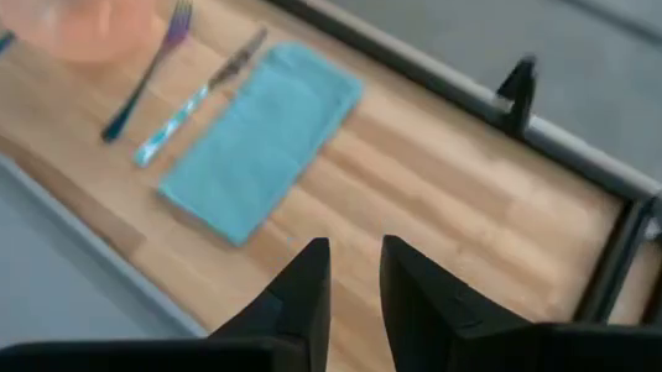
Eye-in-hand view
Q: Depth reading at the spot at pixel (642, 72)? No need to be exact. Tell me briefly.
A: Its depth is about 158cm.
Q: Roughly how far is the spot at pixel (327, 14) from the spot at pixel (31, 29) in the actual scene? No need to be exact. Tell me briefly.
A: roughly 38cm
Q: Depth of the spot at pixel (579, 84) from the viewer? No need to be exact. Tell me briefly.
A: 155cm or so.
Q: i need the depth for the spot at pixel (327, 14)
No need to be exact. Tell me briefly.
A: Its depth is about 50cm.
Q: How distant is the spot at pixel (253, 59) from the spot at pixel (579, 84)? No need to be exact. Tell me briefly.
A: That's roughly 150cm.
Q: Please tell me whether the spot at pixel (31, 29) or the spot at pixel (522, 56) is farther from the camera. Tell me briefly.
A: The spot at pixel (522, 56).
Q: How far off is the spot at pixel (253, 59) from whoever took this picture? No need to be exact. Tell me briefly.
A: Roughly 49cm from the viewpoint.
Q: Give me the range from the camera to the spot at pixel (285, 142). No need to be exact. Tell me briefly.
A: It's 45cm away.
